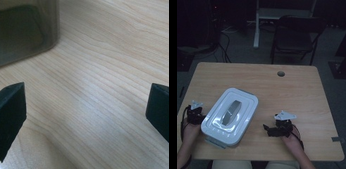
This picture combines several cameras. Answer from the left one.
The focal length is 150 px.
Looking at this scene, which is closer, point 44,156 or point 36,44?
point 44,156

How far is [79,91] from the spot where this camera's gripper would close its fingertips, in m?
0.029

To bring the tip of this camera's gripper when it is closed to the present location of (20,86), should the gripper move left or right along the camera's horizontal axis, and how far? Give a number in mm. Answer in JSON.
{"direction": "left", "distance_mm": 35}

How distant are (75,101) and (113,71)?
0.051 m

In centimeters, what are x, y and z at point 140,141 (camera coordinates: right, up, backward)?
(4.1, -4.2, -11.8)

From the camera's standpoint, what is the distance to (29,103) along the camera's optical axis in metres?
0.133

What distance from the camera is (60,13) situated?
223 millimetres

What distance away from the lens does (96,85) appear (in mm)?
147

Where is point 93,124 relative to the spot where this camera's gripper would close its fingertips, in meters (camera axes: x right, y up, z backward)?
(0.008, -0.026, -0.011)

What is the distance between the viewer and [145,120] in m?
0.128

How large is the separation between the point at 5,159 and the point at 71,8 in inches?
8.39

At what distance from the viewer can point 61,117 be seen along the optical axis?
0.416 feet

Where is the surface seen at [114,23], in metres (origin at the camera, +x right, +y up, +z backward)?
(0.039, 0.081, -0.207)

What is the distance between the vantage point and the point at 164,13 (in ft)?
0.728

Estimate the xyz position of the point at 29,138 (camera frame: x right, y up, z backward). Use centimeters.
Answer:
(-4.3, -4.2, -11.5)

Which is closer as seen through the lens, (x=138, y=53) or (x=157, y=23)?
(x=138, y=53)

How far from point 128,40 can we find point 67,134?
132 mm

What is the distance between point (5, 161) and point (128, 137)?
0.093m

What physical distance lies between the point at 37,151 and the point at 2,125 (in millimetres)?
54

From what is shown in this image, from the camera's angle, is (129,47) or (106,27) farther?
(106,27)

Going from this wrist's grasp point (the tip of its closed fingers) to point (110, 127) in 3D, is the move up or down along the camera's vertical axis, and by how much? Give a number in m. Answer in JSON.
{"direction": "down", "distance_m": 0.028}

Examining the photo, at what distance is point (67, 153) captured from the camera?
110 millimetres

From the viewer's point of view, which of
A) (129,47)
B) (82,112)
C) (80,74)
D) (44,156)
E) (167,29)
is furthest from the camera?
(167,29)

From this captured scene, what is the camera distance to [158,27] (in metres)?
0.202

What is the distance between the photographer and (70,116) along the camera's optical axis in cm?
12.7

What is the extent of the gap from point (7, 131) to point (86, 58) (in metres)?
0.117

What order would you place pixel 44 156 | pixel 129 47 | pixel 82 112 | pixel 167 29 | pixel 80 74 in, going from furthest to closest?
pixel 167 29 > pixel 129 47 > pixel 80 74 > pixel 82 112 > pixel 44 156
